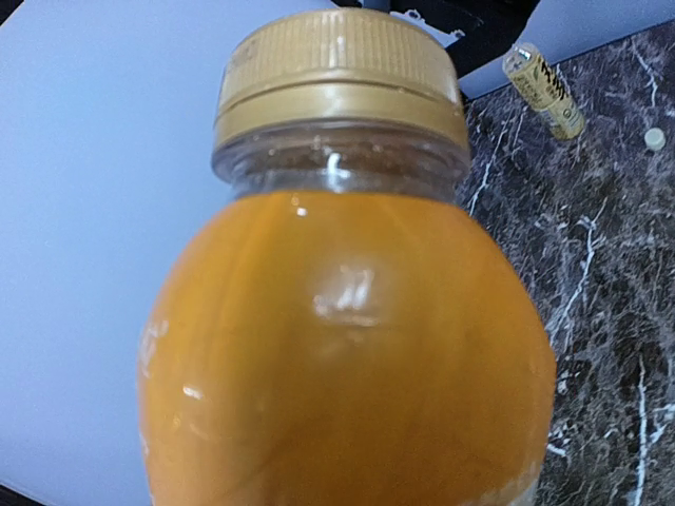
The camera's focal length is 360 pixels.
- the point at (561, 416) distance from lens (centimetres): 31.5
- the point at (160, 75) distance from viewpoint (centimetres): 53.1
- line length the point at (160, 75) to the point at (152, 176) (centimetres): 18.7
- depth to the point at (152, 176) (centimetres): 52.5
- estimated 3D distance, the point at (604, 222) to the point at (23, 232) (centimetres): 82.5
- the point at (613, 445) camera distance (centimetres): 24.7
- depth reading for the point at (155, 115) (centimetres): 52.9
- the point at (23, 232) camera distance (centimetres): 41.7
